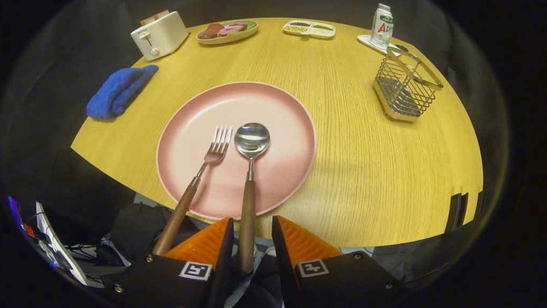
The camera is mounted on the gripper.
Depth reading at the divided snack tray at 308,27? -> 398 mm
In this picture, how far from the camera is the spoon at 252,140? -> 217 mm
The white toaster at 158,34 is how far from the camera? -> 305 mm
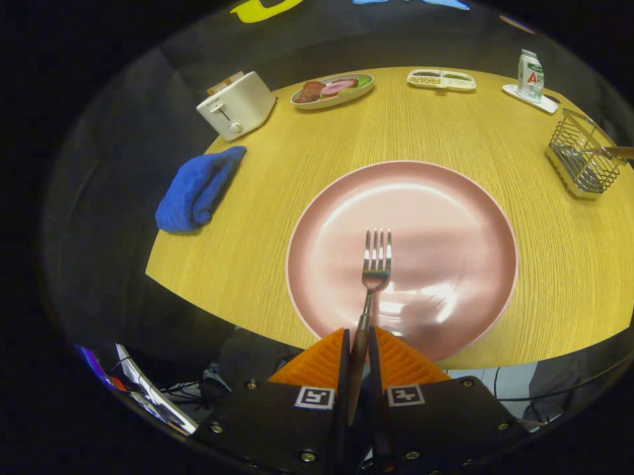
Depth reading at the pink plate at 460,218? -> 168 mm
In this picture, how far from the camera is the spot at pixel 244,193? -> 341 mm
The spot at pixel 443,130 is how far from the camera? -> 235 mm
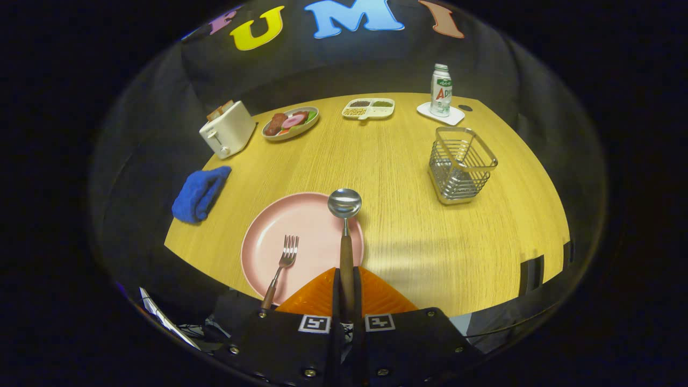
Depth reading at the pink plate at 269,252? -> 262 mm
In this picture, how far from the camera is the spoon at 345,215? -> 204 mm
The spot at pixel 368,165 is how far from the camera? -> 345 mm
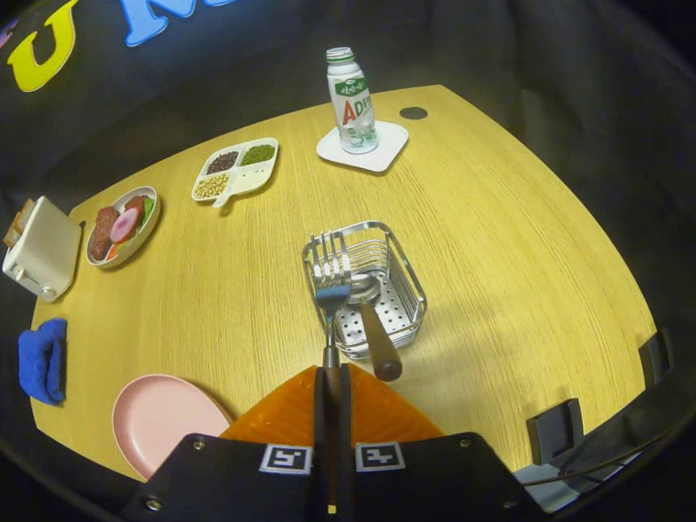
Depth reading at the spot at pixel 421,126? -> 468 mm
In this picture, how far from the camera is the pink plate at 160,416? -> 238 mm
The spot at pixel 456,62 is how far from the camera? -> 509 mm
